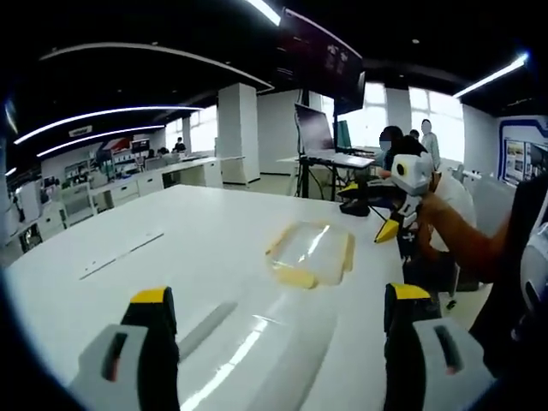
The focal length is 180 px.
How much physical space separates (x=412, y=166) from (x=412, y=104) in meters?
4.82

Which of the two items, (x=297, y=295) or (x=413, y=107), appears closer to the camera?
(x=297, y=295)

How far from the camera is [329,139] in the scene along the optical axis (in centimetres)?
93.4

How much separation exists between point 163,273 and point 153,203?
1.917ft

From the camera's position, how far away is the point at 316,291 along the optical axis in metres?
0.25

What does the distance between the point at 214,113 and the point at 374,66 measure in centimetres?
479.4

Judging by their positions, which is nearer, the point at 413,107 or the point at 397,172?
the point at 397,172

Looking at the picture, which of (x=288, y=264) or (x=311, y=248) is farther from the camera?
(x=311, y=248)

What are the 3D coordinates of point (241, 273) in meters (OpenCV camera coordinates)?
(-0.065, 0.122, 0.300)

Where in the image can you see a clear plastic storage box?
(310,254)

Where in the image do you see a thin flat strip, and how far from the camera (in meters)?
(139, 246), 0.363 meters

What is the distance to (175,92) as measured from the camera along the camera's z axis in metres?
3.48

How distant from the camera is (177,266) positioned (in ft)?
1.01

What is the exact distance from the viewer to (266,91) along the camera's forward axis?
4495 millimetres

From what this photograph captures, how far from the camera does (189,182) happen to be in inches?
116.95

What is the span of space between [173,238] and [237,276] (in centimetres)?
24.5

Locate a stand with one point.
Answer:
[305,179]

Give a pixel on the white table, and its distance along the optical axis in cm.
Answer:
(171, 231), 45.2 cm

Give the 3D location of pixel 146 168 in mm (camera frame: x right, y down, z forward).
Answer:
(-2896, -797, 3137)

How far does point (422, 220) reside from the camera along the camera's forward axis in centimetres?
27.5

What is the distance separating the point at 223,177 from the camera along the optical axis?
4.42 metres
